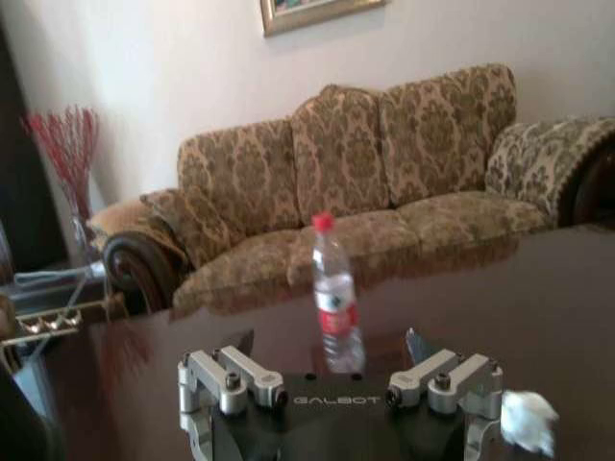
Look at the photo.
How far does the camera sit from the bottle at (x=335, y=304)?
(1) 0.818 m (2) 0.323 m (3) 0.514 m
(3)

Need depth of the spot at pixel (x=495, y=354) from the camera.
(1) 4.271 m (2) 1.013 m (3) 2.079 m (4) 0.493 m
(4)

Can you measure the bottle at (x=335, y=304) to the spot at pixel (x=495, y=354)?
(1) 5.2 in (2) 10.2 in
(2)

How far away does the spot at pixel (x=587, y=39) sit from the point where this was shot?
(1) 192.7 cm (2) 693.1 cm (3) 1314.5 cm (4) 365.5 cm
(1)

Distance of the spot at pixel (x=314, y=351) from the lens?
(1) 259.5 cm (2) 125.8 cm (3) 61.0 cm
(3)

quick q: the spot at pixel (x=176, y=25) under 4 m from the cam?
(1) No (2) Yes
(2)

